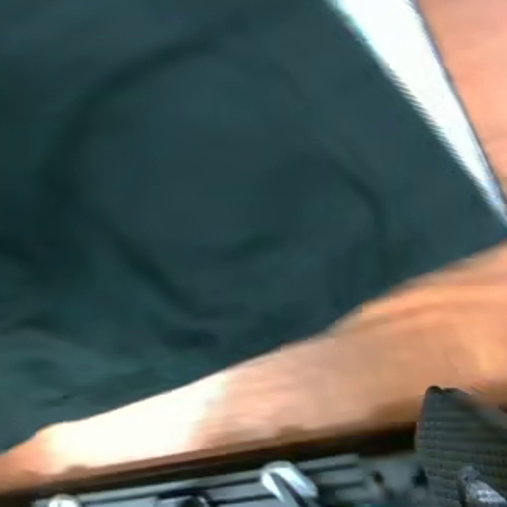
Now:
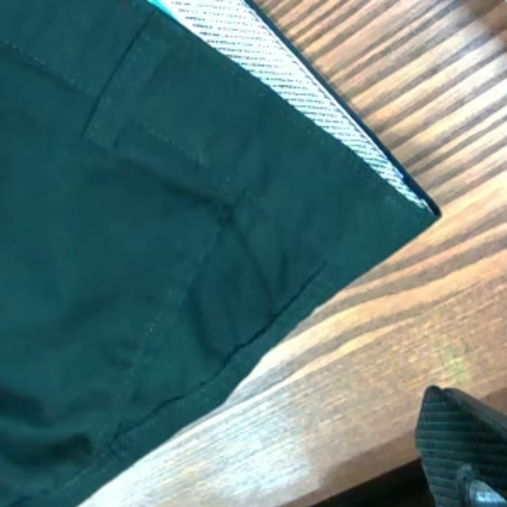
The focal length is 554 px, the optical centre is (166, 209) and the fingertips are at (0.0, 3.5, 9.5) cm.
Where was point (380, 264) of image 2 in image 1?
[465, 260]
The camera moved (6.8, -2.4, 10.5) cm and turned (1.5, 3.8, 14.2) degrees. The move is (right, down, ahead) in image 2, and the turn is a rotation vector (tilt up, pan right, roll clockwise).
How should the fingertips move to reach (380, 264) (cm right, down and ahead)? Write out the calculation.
Match in image 1: (465, 260)
Lens distortion: small
With the camera's turn undone = (465, 260) rotated by (-1.5, -3.8, -14.2) degrees = (425, 204)
Disparity in y = 204 - 264 = -60 px
Pixels from centre = 204 - 209 = -5 px
Depth = (focal length · move down - pixels from centre · move ahead) / disparity = (554 · (-2.4) - (-5) · 10.5) / (-60) = (-1329.6 - (-52.5)) / (-60) = -1277.1 / (-60) = 21.3 cm
Right of the camera = (x - centre x) · depth / focal length = (380 - 166) · 21.3 / 554 = 8.2 cm
Down from the camera = (y - centre y) · depth / focal length = (264 - 209) · 21.3 / 554 = 2.1 cm
From the fingertips = (right, down, depth) - fingertips = (8.2, 2.1, 21.3) - (0.0, 3.5, 9.5) = (8.2, -1.4, 11.8) cm
Between the fingers? no
